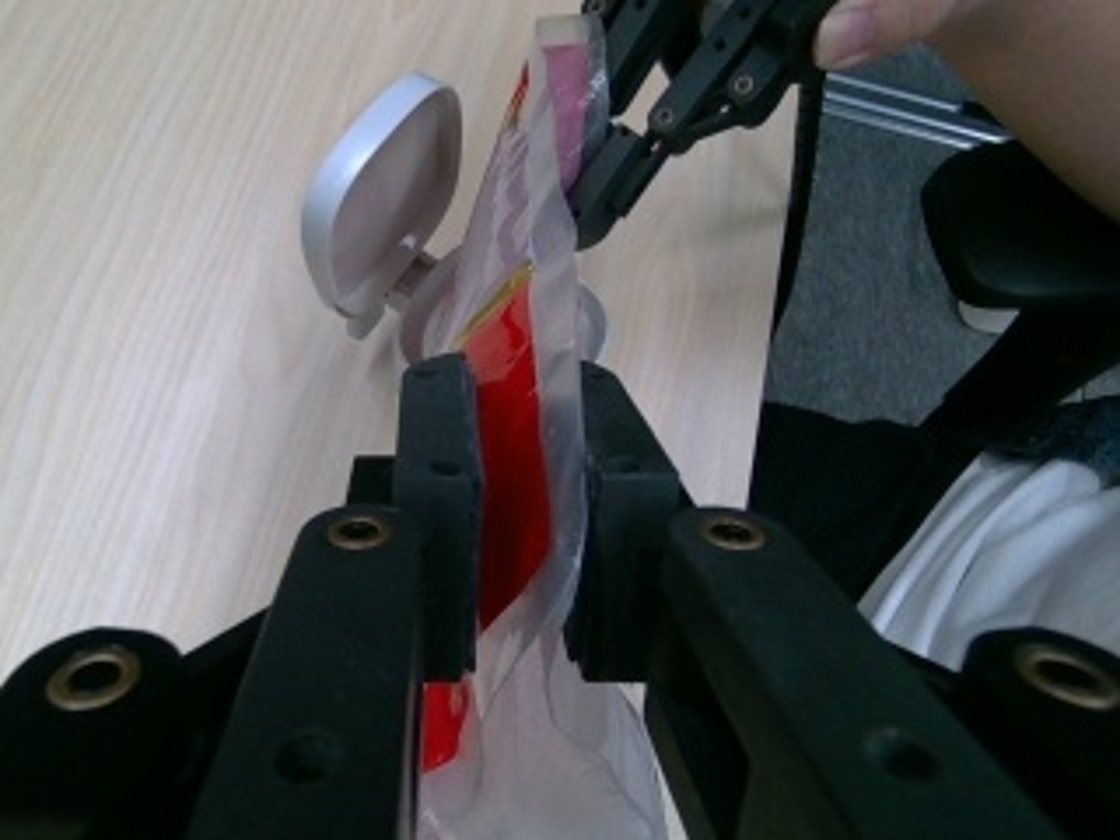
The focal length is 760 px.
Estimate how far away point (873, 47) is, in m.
0.249
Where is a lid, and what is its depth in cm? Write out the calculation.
Pixel: (379, 194)
Edge pixels: (318, 288), (450, 90)
Size in the image = √((450 − 318)² + (288 − 90)²) = 238 px
True size ≈ 7.5 cm
Depth = focal length × true size / size in the image = 760 × 7.5 / 238 = 23.9 cm
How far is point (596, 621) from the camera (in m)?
0.088
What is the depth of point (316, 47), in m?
0.455
